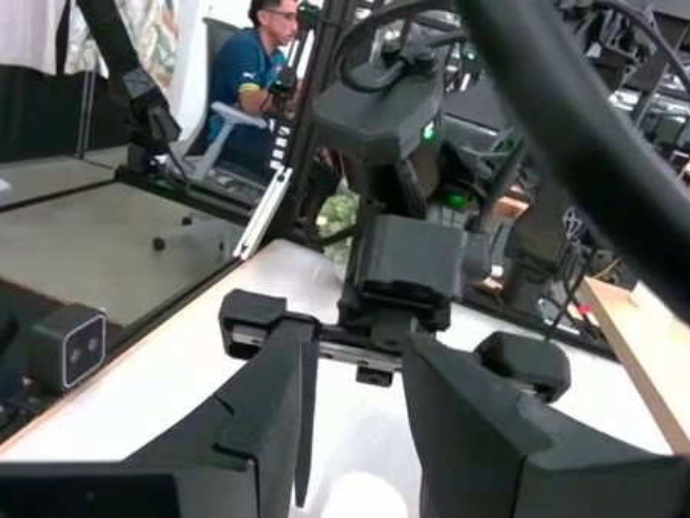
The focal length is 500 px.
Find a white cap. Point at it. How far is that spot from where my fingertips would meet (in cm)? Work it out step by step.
Where the fingertips would meet: pixel (365, 358), depth ~ 10.9 cm
White cap: pixel (366, 512), depth ~ 24.1 cm
Ahead = object depth - fingertip depth = 24.1 - 10.9 = 13.2 cm
Right of the fingertips ~ 1.4 cm
Down from the fingertips ~ 9.8 cm
Straight-line distance = sqrt(ahead**2 + right**2 + down**2) = sqrt(13.2**2 + 1.4**2 + 9.8**2) = 16.5 cm
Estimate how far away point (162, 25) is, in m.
3.67
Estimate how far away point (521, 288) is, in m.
0.68
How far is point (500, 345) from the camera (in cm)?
25.6
